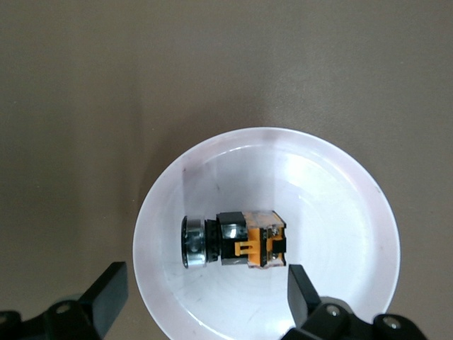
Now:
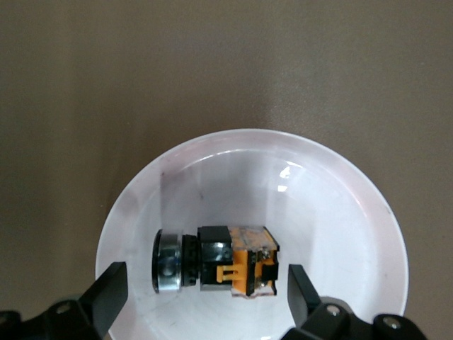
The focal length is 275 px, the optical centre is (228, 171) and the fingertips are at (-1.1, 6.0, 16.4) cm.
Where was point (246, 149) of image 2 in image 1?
[254, 145]
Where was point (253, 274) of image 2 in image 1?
[265, 248]
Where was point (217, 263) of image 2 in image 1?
[235, 239]
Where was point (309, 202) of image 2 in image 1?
[311, 188]
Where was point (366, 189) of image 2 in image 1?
[359, 174]
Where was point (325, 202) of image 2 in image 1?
[325, 187]
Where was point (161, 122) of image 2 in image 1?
[181, 127]
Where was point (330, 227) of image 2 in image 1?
[330, 208]
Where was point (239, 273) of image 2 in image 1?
[253, 248]
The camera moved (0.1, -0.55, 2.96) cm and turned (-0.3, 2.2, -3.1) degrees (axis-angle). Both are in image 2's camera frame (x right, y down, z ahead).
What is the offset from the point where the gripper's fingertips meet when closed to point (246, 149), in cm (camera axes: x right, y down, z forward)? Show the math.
In image 1: (254, 145)
Lens distortion: small
Corrected for the turn = (254, 145) rotated by (0.3, -2.2, 3.1) degrees = (245, 145)
Disparity in y = 145 - 149 = -4 px, too small to triangulate
Depth ~ 16.1 cm
Right of the camera = (x - centre x) * depth / focal length = (246 - 228) * 16.1 / 275 = 1.1 cm
Down from the camera = (y - centre y) * depth / focal length = (149 - 171) * 16.1 / 275 = -1.3 cm
Offset = (right, down, depth) - fingertips = (1.1, -1.3, 16.1) - (-1.1, 6.0, 16.4) = (2.2, -7.3, -0.3) cm
Would the fingertips close on that exact spot? no
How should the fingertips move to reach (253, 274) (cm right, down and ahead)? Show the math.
In image 1: (265, 248)
Lens distortion: small
Corrected for the turn = (265, 248) rotated by (0.3, -2.2, 3.1) degrees = (250, 248)
Disparity in y = 248 - 274 = -26 px
Pixels from centre = 248 - 171 = 77 px
Depth = (focal length * move down - pixels from centre * move ahead) / disparity = (275 * (-0.55) - 77 * 2.96) / (-26) = (-151.25 - 227.92) / (-26) = -379.17 / (-26) = 14.6 cm
Right of the camera = (x - centre x) * depth / focal length = (253 - 228) * 14.6 / 275 = 1.3 cm
Down from the camera = (y - centre y) * depth / focal length = (274 - 171) * 14.6 / 275 = 5.5 cm
Offset = (right, down, depth) - fingertips = (1.3, 5.5, 14.6) - (-1.1, 6.0, 16.4) = (2.4, -0.5, -1.8) cm
Would the fingertips close on that exact spot? maybe
